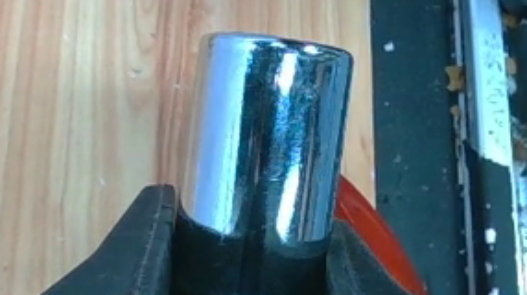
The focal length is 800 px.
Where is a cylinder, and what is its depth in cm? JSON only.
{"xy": [271, 87], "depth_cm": 11.4}
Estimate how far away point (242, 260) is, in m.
0.115
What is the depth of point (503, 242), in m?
0.245
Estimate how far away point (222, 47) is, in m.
0.117
